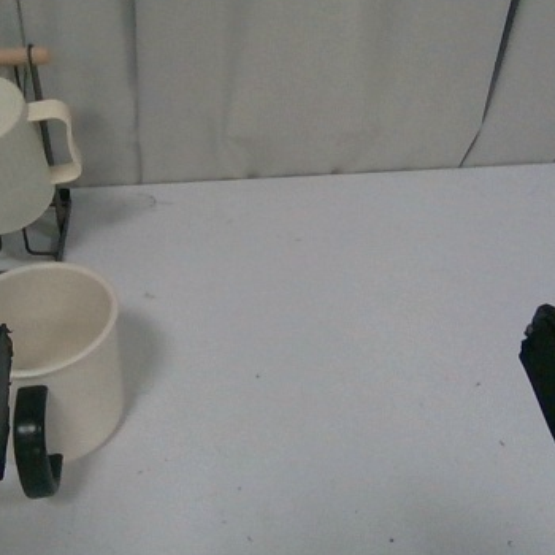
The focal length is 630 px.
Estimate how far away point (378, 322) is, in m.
0.474
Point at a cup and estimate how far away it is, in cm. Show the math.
Pixel: (57, 310)
Endpoints: (10, 269), (96, 448)
Span in the image = √((96 - 10)² + (448 - 269)²) = 199 px
True span ≈ 12.0 cm
Distance from the camera = focal length × true span / span in the image = 630 × 12.0 / 199 = 38.0 cm
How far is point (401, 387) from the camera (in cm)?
42.0
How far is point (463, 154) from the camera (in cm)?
65.3
